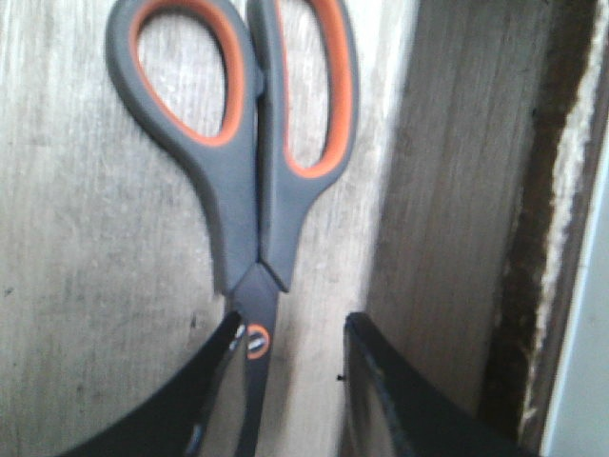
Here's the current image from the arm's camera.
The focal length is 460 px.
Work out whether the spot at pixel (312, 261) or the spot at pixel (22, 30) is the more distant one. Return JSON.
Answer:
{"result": "spot at pixel (312, 261)"}
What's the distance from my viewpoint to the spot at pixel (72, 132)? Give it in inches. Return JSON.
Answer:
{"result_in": 5.2}
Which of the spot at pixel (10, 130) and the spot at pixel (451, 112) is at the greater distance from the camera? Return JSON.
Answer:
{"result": "spot at pixel (451, 112)"}
